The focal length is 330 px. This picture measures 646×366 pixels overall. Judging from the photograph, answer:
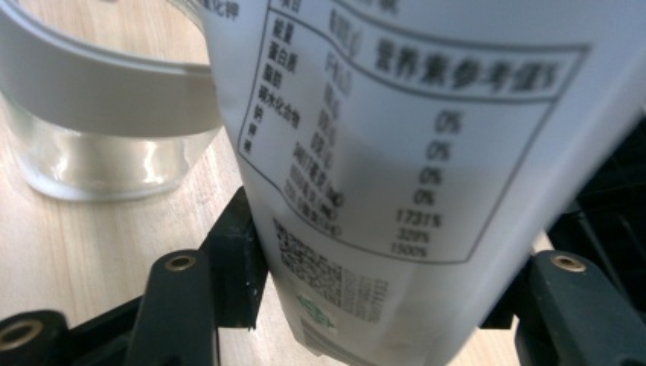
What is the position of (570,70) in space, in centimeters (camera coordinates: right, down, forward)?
(2.7, -1.2, 3.6)

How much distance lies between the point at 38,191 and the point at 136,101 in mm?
91

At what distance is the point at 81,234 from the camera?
14.6 cm

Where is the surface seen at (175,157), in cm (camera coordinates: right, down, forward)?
(-8.0, -1.4, 18.1)

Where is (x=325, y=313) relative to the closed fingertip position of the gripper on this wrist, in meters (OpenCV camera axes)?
(-0.008, 0.023, -0.039)

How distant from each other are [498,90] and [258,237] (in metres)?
0.060

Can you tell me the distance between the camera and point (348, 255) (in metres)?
0.059

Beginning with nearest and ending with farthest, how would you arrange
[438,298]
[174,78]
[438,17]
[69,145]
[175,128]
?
1. [438,17]
2. [438,298]
3. [174,78]
4. [175,128]
5. [69,145]

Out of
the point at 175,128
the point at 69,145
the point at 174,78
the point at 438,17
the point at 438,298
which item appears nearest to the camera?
the point at 438,17

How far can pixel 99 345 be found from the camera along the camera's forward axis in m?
0.063

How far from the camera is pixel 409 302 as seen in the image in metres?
0.062

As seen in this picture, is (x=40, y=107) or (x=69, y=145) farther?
(x=69, y=145)

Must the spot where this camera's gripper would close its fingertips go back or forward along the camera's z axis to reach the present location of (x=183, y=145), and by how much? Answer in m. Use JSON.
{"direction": "forward", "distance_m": 0.073}

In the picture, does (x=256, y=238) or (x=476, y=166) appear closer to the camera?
(x=476, y=166)

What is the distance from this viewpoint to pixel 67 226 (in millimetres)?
144

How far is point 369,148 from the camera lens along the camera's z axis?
0.045m

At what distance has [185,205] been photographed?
178 millimetres

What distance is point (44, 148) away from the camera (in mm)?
150

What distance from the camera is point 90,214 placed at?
0.496ft

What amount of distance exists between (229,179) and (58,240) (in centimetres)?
8.6

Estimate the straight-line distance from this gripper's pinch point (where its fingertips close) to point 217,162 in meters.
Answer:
0.114

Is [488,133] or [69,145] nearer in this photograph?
[488,133]

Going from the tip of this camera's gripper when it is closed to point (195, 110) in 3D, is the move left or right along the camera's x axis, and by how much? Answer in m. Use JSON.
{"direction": "left", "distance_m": 0.050}

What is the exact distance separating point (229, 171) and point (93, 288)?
0.090 m

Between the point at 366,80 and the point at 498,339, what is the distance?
329 millimetres

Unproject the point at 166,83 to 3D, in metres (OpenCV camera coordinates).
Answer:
(-0.042, -0.027, 0.090)

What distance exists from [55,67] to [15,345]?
6.1cm
